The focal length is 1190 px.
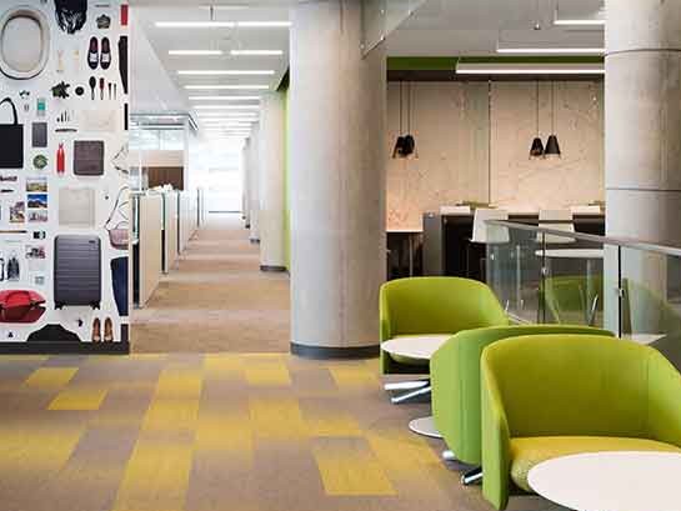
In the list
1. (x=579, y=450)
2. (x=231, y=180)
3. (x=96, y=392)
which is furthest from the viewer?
(x=231, y=180)

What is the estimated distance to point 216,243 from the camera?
26413mm

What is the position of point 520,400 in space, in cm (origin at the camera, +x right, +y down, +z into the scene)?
(71, 57, 486)

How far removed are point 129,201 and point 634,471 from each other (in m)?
6.18

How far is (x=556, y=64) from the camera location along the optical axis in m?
17.5

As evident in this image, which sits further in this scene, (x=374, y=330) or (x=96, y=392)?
(x=374, y=330)

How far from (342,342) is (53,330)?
2.32 meters

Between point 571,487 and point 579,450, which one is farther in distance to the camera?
point 579,450

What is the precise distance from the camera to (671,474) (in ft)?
13.0

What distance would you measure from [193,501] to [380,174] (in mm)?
4851

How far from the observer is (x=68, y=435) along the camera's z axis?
6530 mm

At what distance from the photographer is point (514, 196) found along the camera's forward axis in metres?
18.5

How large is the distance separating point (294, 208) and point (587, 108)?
388 inches

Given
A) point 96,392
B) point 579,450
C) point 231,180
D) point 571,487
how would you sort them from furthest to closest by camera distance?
point 231,180
point 96,392
point 579,450
point 571,487

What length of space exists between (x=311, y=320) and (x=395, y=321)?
2226 millimetres

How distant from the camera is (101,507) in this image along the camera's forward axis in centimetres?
515

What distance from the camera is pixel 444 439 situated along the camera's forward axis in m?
5.88

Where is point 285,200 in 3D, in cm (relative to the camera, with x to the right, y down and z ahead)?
(-86, -86, 1850)

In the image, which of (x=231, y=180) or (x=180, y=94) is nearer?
(x=180, y=94)

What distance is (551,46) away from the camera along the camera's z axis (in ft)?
49.8

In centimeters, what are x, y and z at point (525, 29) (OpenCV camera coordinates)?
(229, -282, 1491)

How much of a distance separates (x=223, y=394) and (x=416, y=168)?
35.3 ft

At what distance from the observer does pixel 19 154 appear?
9.24 m
